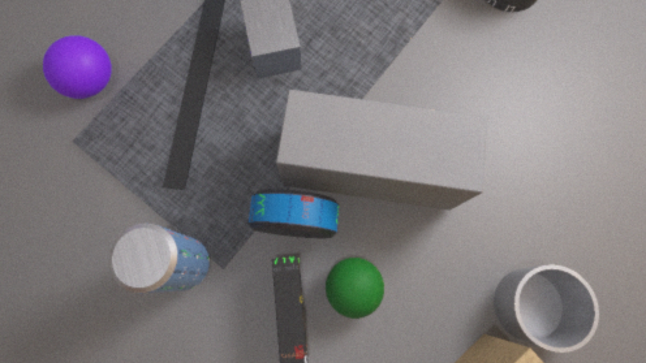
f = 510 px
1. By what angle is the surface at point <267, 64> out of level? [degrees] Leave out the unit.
90
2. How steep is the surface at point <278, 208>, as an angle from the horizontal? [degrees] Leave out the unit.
18
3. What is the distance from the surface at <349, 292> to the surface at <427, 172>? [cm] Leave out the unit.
13
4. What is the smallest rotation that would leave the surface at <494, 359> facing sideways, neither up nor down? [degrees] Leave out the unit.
0
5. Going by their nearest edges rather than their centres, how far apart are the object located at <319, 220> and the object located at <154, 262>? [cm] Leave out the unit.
5
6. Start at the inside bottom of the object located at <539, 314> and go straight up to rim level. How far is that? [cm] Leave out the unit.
6
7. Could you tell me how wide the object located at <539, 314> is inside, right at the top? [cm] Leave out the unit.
7
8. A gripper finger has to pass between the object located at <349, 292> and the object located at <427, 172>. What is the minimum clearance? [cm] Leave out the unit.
6
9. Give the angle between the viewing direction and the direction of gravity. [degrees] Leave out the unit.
11
